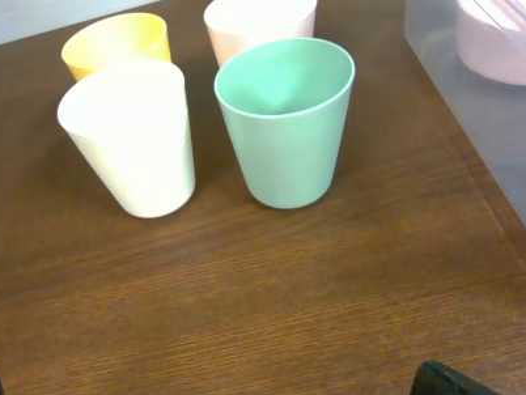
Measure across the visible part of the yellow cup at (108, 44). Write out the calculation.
Real size ≈ 7.9 cm
Opposite edges: (62, 54), (166, 33)
Size in the image = √((166 - 62)² + (54 - 33)²) = 106 px
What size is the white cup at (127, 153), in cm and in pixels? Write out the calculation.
Real size ≈ 9.7 cm
Opposite edges: (117, 65), (134, 214)
Size in the image = √((134 - 117)² + (214 - 65)²) = 150 px
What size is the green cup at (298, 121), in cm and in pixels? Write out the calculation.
Real size ≈ 9.7 cm
Opposite edges: (273, 42), (322, 194)
Size in the image = √((322 - 273)² + (194 - 42)²) = 160 px
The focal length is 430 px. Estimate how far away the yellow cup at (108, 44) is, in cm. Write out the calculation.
Depth = focal length · real size / size in the image = 430 · 7.9 / 106 = 32.0 cm
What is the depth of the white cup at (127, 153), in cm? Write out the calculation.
Depth = focal length · real size / size in the image = 430 · 9.7 / 150 = 27.8 cm
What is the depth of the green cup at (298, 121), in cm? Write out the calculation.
Depth = focal length · real size / size in the image = 430 · 9.7 / 160 = 26.1 cm
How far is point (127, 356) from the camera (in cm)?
23.8
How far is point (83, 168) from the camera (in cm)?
35.3
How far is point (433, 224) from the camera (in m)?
0.255
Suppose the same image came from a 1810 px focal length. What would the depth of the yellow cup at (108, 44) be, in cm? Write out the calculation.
Depth = focal length · real size / size in the image = 1810 · 7.9 / 106 = 134.9 cm
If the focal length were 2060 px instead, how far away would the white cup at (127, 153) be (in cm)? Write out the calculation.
Depth = focal length · real size / size in the image = 2060 · 9.7 / 150 = 133.2 cm
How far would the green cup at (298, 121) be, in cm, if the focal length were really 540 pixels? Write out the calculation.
Depth = focal length · real size / size in the image = 540 · 9.7 / 160 = 32.7 cm
